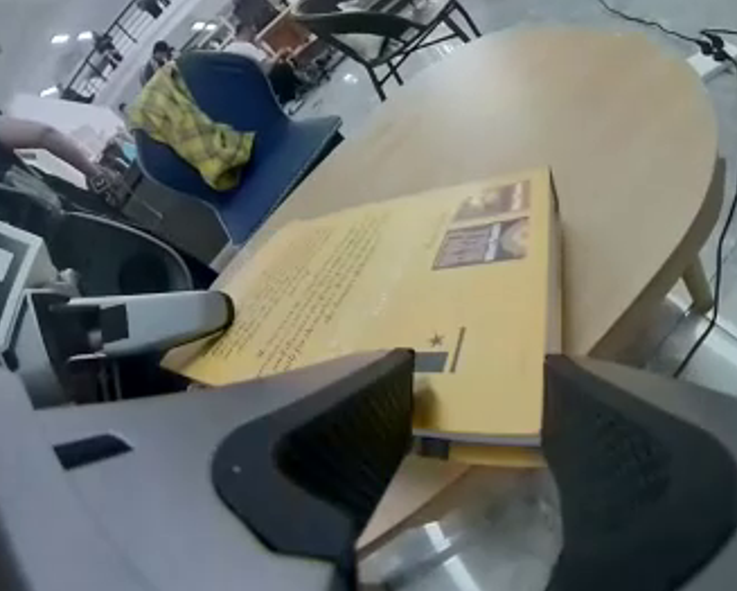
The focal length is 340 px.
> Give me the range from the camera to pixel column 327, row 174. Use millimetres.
The depth is 490 mm.
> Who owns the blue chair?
Can't tell from the photo.
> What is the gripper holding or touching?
The gripper has a yellow book between its jaws.
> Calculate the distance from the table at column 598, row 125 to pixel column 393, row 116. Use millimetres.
Best guess: 307 mm.
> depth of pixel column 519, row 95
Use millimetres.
About 263 mm.
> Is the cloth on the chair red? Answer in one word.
No
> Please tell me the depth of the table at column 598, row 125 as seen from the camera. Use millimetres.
Approximately 188 mm.
